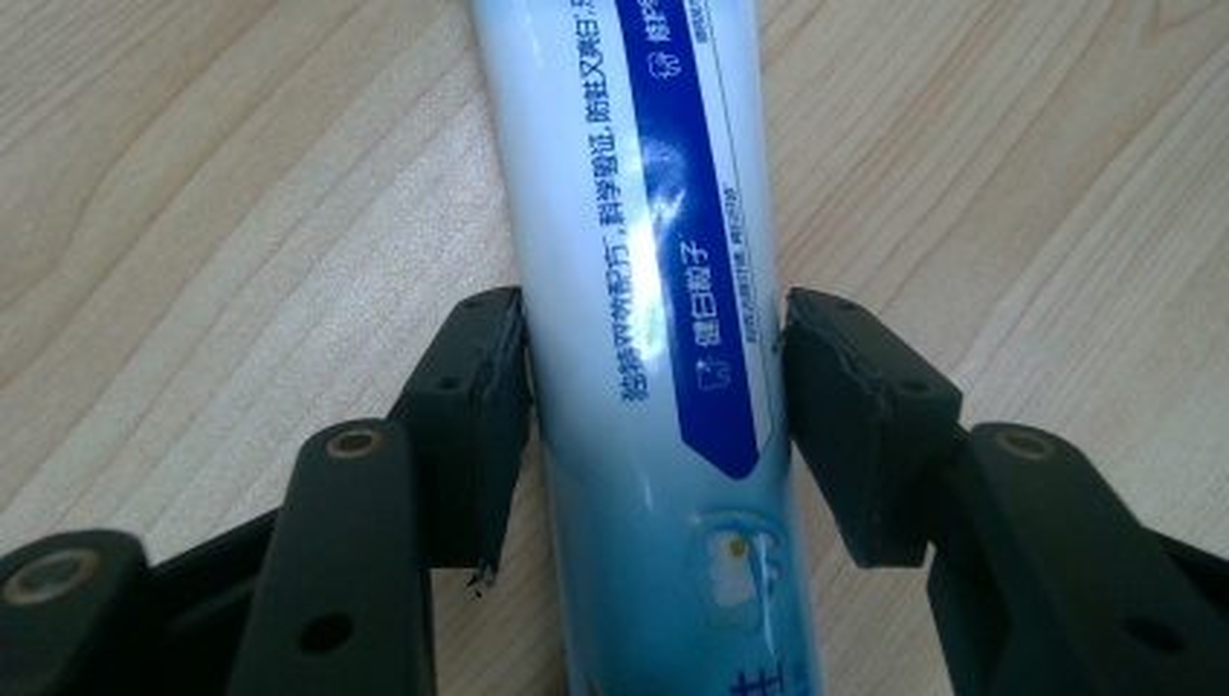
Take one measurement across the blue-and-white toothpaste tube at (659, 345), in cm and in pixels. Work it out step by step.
Physical size: about 3.5 cm
Edge pixels: (535, 357), (775, 334)
Apparent size = sqrt((775 - 535)^2 + (357 - 334)^2) = 241 px
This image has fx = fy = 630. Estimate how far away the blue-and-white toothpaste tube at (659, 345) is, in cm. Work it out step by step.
Distance = focal length * physical size / apparent size = 630 * 3.5 / 241 = 9.1 cm
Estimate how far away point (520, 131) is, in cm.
9.3
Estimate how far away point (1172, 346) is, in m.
0.131
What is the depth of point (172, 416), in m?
0.106
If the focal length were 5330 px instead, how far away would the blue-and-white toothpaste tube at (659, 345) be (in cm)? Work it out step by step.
Distance = focal length * physical size / apparent size = 5330 * 3.5 / 241 = 77.4 cm
